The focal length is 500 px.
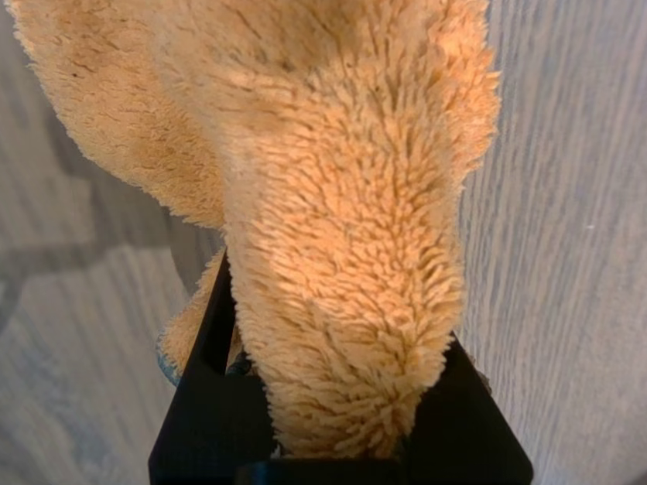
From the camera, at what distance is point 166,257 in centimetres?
20.0

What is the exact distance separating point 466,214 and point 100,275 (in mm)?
155

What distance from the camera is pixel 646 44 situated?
0.628 feet

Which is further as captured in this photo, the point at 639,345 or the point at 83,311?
the point at 639,345

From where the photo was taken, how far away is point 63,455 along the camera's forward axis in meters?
0.248

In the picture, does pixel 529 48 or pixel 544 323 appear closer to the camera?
pixel 529 48

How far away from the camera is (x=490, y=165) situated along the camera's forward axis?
20.5 centimetres

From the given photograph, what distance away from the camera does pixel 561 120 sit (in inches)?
7.96

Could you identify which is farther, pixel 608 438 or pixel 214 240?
pixel 608 438

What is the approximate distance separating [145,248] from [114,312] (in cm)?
3.6

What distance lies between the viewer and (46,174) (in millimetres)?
169

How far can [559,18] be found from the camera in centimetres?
17.8

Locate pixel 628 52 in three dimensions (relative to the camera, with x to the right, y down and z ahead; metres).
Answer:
(0.111, -0.070, 0.192)

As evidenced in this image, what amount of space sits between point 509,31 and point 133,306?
181 millimetres

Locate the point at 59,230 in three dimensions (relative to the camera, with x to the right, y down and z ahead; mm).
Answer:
(-103, -5, 182)

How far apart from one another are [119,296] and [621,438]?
33.9 cm

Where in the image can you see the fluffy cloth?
(331, 214)

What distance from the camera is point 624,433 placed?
349mm
